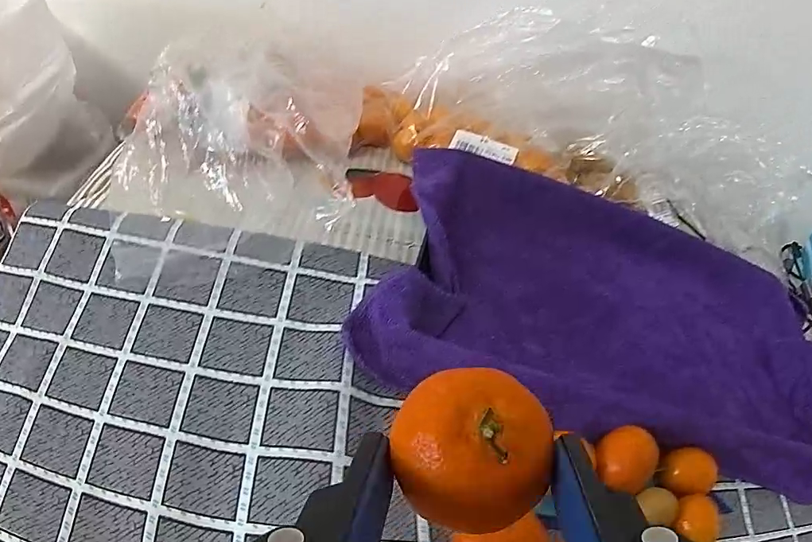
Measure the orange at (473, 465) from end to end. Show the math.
Real size ≈ 4.0 cm
Edge pixels: (465, 368), (480, 534)
Apparent size = sqrt((480 - 465)^2 + (534 - 368)^2) = 167 px
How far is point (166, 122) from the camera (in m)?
0.272
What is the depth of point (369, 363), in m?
0.251
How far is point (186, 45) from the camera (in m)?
0.303
